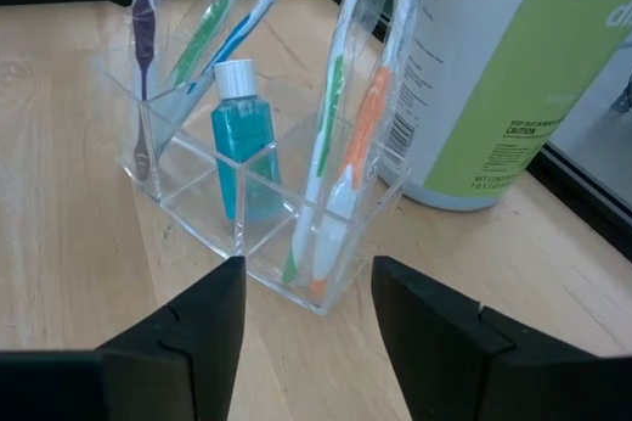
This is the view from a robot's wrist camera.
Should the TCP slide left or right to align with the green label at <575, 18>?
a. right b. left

a.

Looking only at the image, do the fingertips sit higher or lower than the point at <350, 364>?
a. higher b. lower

a.

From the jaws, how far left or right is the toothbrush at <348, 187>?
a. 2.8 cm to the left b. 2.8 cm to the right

b.

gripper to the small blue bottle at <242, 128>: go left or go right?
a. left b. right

a.

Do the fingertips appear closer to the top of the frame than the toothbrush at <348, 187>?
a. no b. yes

a.

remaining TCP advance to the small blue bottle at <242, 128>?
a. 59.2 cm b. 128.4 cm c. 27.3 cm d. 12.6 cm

d.

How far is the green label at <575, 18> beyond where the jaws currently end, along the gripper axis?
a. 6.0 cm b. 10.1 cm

b.

